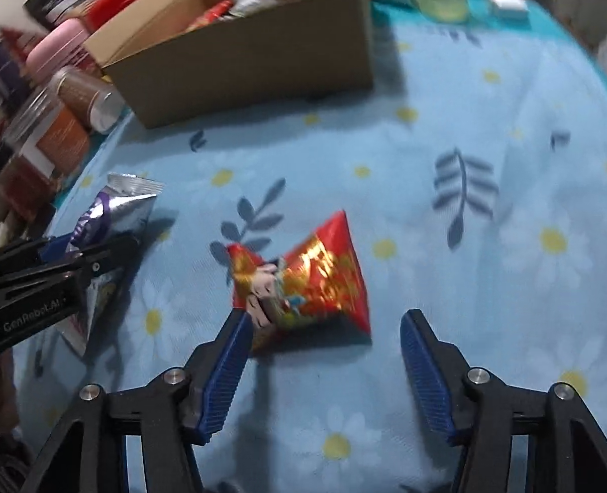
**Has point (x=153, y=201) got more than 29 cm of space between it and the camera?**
No

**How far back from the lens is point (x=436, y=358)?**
8.3 cm

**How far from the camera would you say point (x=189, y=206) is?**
19.7 cm

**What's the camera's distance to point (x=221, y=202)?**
19.0 cm

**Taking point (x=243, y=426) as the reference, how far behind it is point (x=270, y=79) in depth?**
8.9 cm

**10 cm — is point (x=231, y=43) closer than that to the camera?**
No

